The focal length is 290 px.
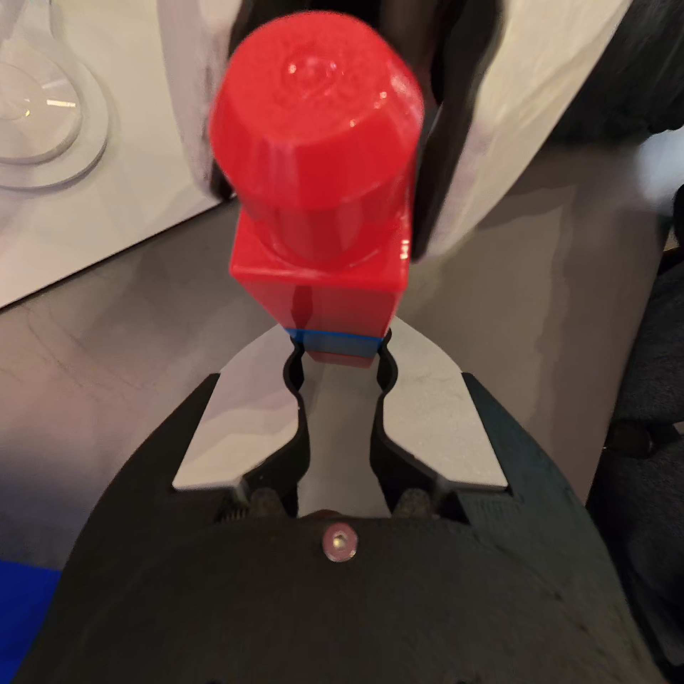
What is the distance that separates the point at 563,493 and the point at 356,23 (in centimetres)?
8.6

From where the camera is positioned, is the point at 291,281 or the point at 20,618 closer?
the point at 291,281

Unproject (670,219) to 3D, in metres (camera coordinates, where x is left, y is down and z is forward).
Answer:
(-0.341, -0.127, 0.298)

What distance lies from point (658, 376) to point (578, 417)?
69 millimetres

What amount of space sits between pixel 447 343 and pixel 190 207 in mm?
201

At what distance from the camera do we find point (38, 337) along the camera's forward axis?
0.513ft

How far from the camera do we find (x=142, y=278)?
170 mm

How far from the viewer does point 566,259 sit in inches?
10.20

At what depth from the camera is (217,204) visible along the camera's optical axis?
18.1 centimetres

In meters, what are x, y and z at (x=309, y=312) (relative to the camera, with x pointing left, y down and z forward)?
(0.008, -0.007, 0.069)

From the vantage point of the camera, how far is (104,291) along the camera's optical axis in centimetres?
16.5

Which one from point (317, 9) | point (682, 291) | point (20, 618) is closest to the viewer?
point (317, 9)

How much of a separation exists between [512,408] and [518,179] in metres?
0.196

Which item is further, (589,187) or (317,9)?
(589,187)

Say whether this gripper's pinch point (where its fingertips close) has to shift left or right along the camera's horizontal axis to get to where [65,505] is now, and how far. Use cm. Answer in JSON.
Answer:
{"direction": "left", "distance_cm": 15.2}

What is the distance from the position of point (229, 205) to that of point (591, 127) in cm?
31.9

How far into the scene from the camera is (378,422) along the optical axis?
76mm

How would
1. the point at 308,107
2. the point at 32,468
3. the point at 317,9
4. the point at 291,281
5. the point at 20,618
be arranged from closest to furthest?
the point at 308,107 → the point at 291,281 → the point at 317,9 → the point at 20,618 → the point at 32,468

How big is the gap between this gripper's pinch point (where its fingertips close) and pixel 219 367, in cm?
9.0

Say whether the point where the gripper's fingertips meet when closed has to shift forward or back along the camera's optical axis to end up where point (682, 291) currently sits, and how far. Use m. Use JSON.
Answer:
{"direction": "forward", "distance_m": 0.112}

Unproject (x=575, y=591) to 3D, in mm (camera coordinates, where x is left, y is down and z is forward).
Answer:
(-38, 41, 47)

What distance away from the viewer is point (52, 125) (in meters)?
0.151

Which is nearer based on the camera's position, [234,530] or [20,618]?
[234,530]

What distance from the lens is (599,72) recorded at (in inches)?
8.23

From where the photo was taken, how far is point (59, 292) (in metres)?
0.159

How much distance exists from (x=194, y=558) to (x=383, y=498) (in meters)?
0.187

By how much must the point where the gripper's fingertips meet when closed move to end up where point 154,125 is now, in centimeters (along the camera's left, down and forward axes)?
(11.2, -11.8, 2.8)
